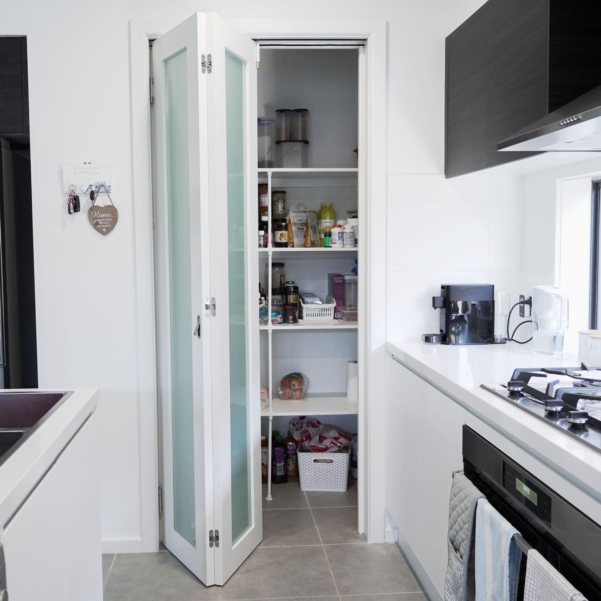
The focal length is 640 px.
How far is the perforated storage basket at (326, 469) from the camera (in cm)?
348.2
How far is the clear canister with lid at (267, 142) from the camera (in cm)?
342.0
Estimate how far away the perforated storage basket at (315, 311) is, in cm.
342.4
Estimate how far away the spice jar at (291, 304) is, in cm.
344.1
